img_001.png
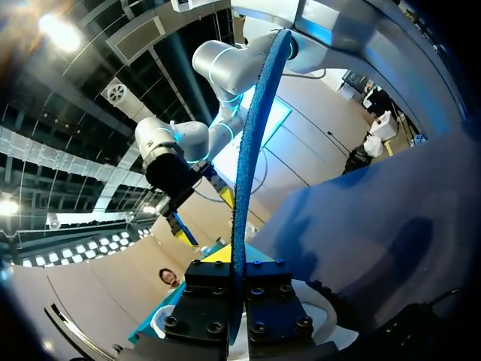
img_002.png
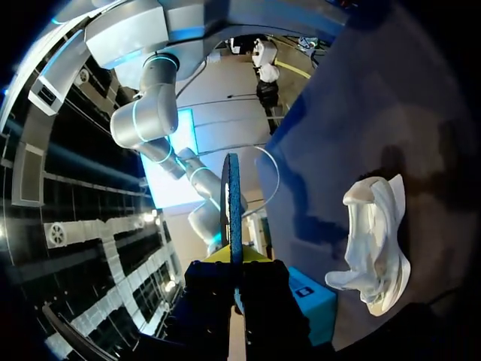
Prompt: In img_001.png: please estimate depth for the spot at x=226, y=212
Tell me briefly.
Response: Roughly 2.26 meters from the viewpoint.

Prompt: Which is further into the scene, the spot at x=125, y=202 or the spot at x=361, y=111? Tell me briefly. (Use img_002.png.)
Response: The spot at x=125, y=202, by depth.

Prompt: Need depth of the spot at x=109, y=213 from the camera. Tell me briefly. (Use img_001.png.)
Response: It's 4.95 meters away.

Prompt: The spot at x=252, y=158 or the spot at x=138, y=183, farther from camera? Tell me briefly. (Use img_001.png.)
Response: The spot at x=138, y=183 sits farther back.

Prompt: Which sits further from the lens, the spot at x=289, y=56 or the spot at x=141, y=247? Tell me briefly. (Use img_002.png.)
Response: The spot at x=141, y=247.

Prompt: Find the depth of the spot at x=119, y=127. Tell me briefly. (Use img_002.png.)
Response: I'd say 0.29 meters.

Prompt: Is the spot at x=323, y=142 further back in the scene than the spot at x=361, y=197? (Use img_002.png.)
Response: yes

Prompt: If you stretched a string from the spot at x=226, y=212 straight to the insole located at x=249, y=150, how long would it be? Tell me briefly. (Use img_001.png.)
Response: Approximately 2.24 meters.

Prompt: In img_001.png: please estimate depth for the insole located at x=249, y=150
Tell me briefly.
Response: The camera is 0.07 meters from the insole located at x=249, y=150.

